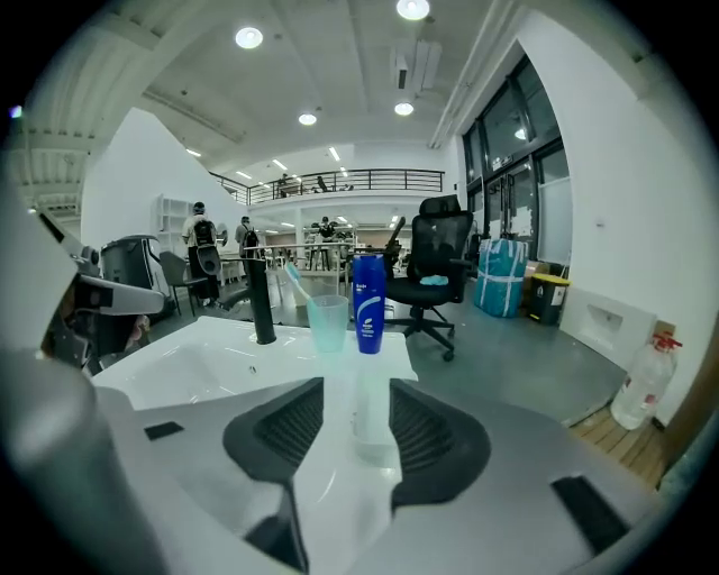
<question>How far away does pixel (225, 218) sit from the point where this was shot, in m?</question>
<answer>Pixel (225, 218) sits 3.31 m from the camera.</answer>
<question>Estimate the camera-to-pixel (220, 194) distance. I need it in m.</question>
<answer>Pixel (220, 194) sits 2.99 m from the camera.</answer>
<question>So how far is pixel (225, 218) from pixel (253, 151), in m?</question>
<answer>The distance from pixel (225, 218) to pixel (253, 151) is 3.72 m.</answer>
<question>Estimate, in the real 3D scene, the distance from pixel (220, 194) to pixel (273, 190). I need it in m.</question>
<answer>Taking depth into account, pixel (220, 194) and pixel (273, 190) are 2.68 m apart.</answer>
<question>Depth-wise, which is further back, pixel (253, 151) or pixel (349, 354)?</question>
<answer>Depth comparison of pixel (253, 151) and pixel (349, 354): the farther is pixel (253, 151).</answer>
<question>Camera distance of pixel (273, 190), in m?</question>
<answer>The camera is separated from pixel (273, 190) by 5.24 m.</answer>
